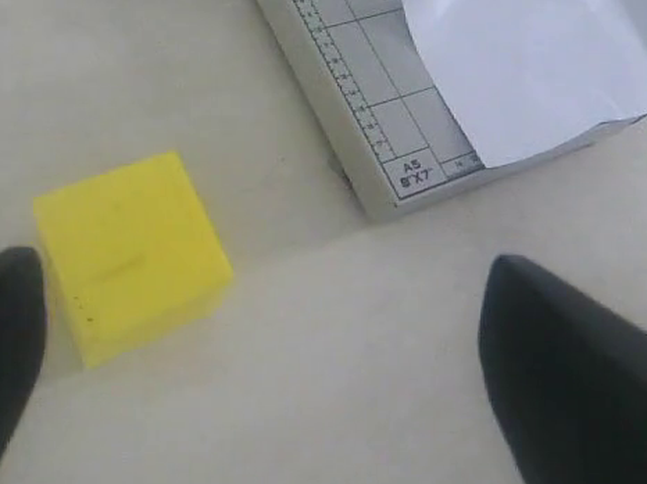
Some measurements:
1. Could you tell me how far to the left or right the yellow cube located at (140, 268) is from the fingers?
4.7 centimeters to the left
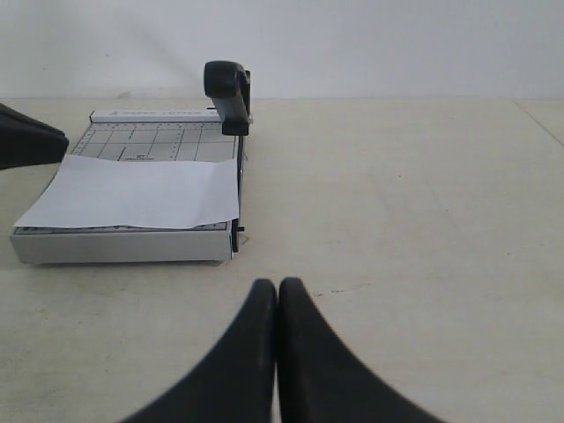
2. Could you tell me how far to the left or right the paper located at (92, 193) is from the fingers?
16.7 centimeters to the left
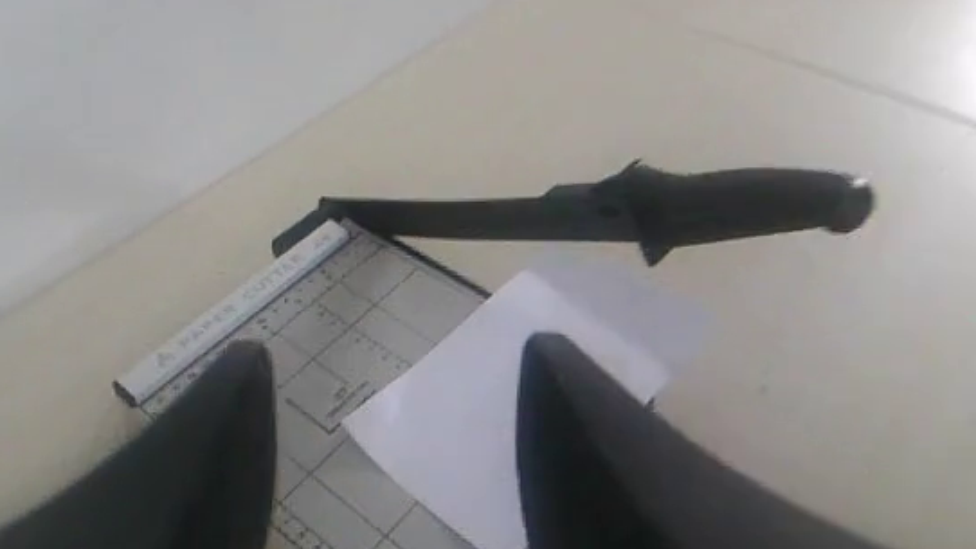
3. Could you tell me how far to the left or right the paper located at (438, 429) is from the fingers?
3.0 centimeters to the right
